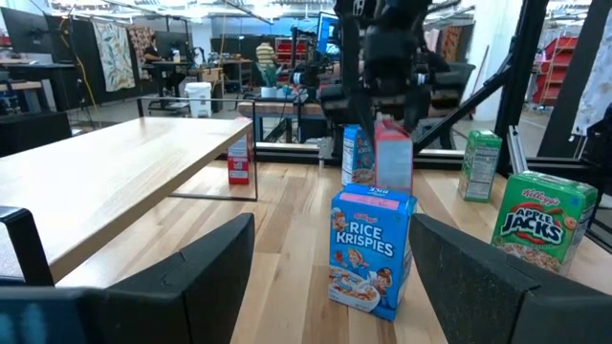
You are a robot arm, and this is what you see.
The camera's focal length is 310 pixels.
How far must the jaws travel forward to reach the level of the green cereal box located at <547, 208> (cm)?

20.4cm along the approach axis.

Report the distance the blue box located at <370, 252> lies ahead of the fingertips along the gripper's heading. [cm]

Looks like 15.5cm.

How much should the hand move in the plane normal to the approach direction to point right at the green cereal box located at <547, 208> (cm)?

Move 24.9cm right and 9.3cm down.

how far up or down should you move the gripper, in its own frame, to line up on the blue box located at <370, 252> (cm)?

You'd move 11.5cm down.

